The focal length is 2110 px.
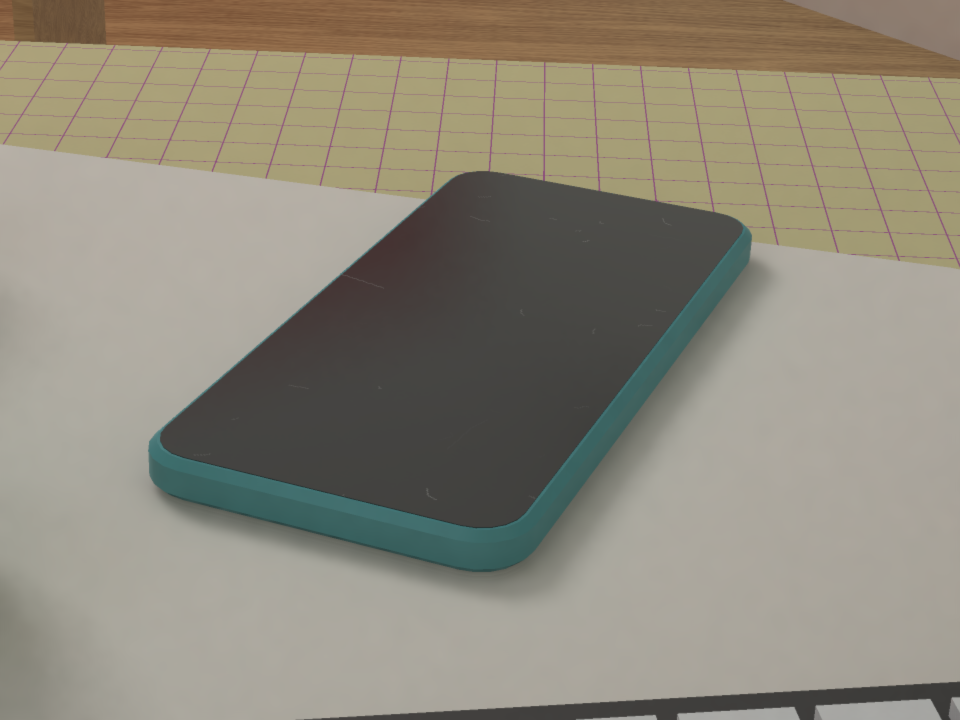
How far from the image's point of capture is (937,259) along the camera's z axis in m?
0.459

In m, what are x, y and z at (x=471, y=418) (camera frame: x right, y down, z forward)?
(-0.001, 0.010, 0.370)

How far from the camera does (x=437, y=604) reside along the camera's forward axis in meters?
0.332

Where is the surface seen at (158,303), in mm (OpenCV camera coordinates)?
(-65, -11, 426)

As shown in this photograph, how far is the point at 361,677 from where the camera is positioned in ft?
1.031

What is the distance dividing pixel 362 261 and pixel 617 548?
10.5 centimetres

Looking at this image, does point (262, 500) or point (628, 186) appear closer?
point (262, 500)

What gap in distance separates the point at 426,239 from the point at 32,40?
1.371 m

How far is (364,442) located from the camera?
36.1 cm

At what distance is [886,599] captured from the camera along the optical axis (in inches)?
13.29

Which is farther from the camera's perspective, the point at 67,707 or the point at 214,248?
the point at 214,248

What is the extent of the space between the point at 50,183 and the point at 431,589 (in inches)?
7.33

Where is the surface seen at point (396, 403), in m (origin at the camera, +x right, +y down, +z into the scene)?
(-0.015, 0.008, 0.374)

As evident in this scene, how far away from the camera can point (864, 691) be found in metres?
0.291

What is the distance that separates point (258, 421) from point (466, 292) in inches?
2.58

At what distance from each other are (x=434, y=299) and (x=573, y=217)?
5.2 cm

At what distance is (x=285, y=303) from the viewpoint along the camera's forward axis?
42.8 centimetres

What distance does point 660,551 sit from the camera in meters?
0.348

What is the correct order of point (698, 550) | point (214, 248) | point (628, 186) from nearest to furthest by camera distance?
point (698, 550) → point (214, 248) → point (628, 186)

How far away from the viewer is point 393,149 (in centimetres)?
50.6

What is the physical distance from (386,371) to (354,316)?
24 mm

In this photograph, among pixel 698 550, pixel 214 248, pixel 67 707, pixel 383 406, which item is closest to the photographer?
pixel 67 707

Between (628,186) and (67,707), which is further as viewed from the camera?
(628,186)
